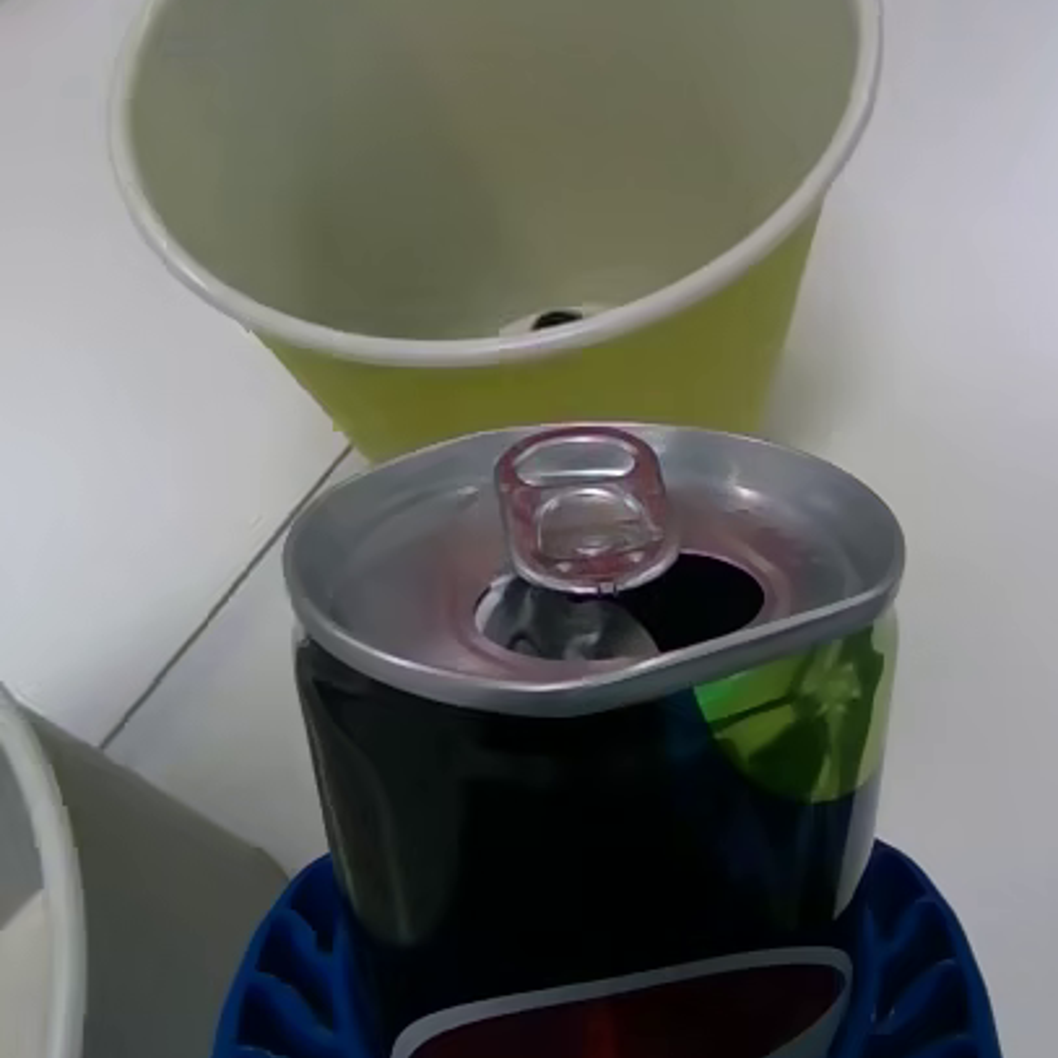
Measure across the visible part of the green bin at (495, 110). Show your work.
Actual size ≈ 19.1 cm
Edge pixels: (114, 160), (875, 98)
Size in the image = sqrt((875 - 114)^2 + (160 - 98)^2) = 764 px
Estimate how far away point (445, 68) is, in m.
0.369
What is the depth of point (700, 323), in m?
0.242
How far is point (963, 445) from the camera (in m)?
0.460
